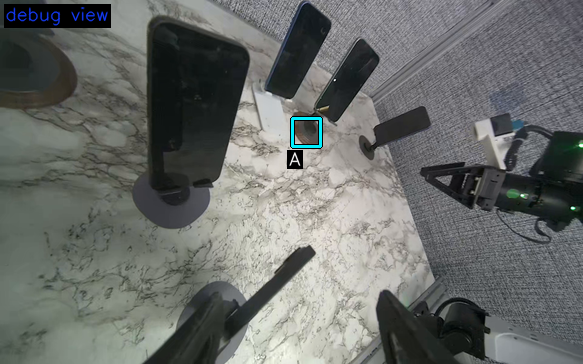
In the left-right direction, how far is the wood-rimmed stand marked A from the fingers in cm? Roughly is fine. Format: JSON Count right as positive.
{"right_cm": 2}
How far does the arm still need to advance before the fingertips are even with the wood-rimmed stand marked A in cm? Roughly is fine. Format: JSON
{"estimate_cm": 43}
